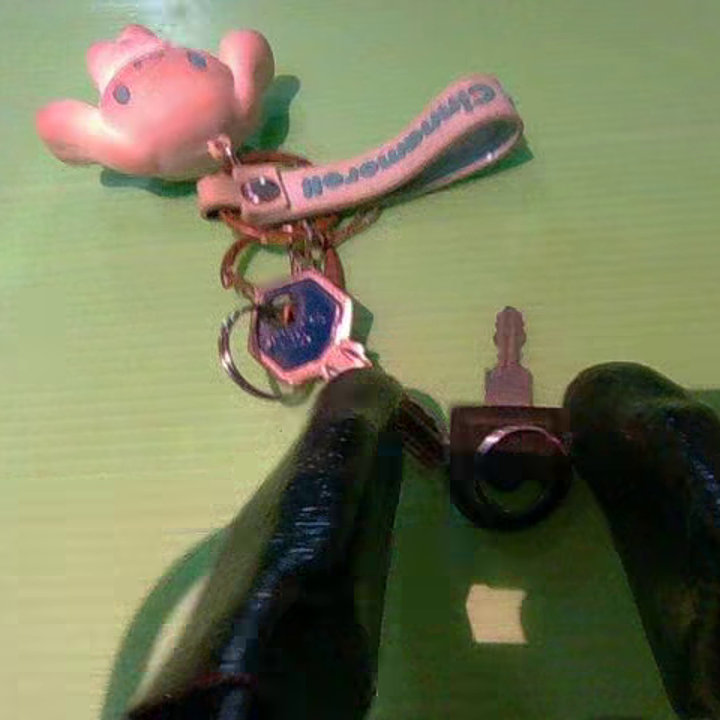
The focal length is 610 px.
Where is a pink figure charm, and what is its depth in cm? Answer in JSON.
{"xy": [162, 92], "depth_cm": 12.9}
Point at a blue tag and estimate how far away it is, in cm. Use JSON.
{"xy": [296, 327], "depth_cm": 12.1}
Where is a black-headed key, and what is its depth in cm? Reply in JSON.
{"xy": [506, 449], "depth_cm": 10.6}
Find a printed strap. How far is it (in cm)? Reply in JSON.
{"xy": [380, 177], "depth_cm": 13.2}
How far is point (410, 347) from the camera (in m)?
0.122
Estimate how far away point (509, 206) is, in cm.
13.6
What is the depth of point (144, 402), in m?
0.122
